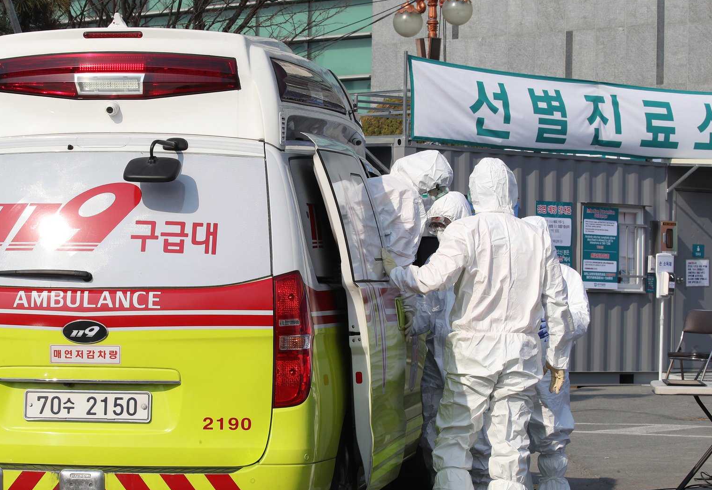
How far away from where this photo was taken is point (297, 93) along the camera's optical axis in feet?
18.6

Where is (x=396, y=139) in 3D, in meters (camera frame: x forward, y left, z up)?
(14.74, -0.50, 1.33)

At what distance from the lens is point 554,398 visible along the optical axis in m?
6.82

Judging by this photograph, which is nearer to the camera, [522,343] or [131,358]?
[131,358]

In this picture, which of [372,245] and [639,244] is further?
[639,244]

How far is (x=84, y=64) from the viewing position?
209 inches

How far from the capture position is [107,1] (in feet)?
55.0

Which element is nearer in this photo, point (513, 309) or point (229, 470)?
point (229, 470)

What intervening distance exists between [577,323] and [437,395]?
3.14ft

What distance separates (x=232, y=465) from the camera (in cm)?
478

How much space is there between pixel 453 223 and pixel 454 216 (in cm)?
135

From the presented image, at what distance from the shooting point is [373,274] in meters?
5.89

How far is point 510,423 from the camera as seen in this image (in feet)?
19.2

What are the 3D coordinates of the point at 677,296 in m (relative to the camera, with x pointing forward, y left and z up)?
(17.04, -4.66, -0.74)

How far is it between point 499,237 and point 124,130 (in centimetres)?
200

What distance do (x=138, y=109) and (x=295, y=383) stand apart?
4.87 ft

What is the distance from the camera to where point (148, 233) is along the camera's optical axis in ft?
16.1

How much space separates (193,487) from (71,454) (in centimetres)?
52

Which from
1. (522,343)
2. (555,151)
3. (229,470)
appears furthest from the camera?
(555,151)

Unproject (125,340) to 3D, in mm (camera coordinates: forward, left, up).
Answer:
(4801, 951, -393)

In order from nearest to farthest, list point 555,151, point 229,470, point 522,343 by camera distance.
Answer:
1. point 229,470
2. point 522,343
3. point 555,151

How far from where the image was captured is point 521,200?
15662 millimetres

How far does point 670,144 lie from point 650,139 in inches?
14.0
